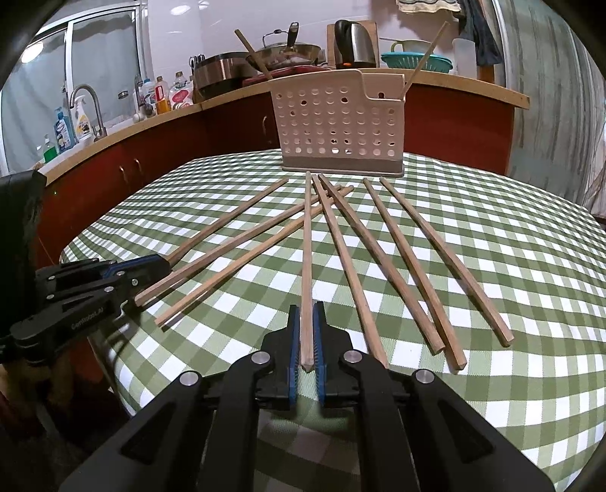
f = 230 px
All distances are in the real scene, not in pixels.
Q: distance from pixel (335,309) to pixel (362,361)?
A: 57 mm
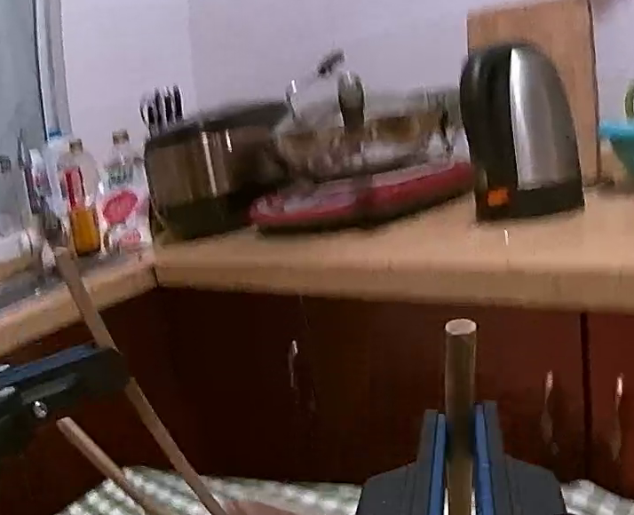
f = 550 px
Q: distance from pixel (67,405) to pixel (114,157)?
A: 1175 mm
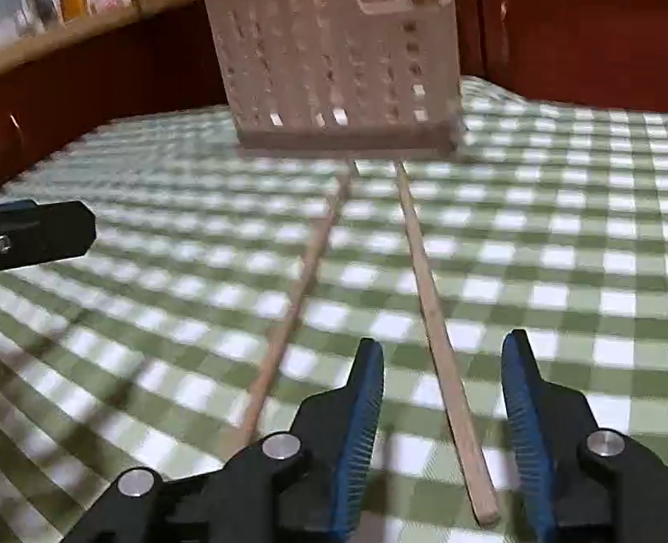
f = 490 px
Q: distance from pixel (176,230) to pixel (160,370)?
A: 132 mm
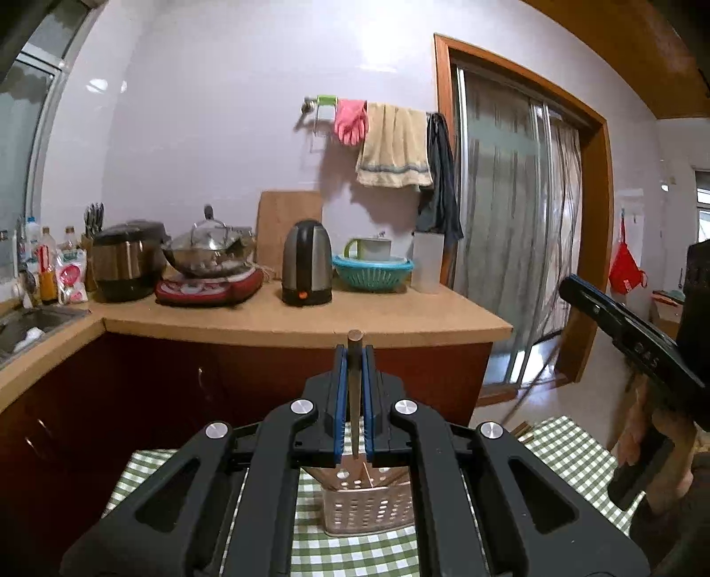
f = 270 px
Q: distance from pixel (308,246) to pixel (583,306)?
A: 620 mm
